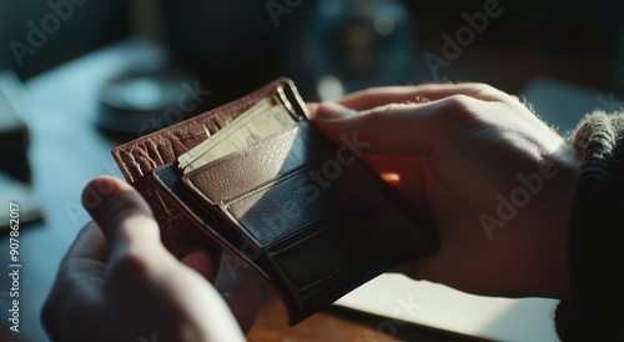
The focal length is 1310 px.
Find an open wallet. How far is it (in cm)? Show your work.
Location: (277, 199)
Edge pixels: (130, 141), (429, 254)
Size in pixels = sqrt((429 - 130)^2 + (254 - 141)^2) = 320 px
Actual size: about 12.0 cm
Depth = focal length * actual size / size in pixels = 1310 * 12.0 / 320 = 49.1 cm
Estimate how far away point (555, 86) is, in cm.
68.3
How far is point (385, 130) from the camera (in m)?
0.528
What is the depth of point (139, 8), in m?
0.708
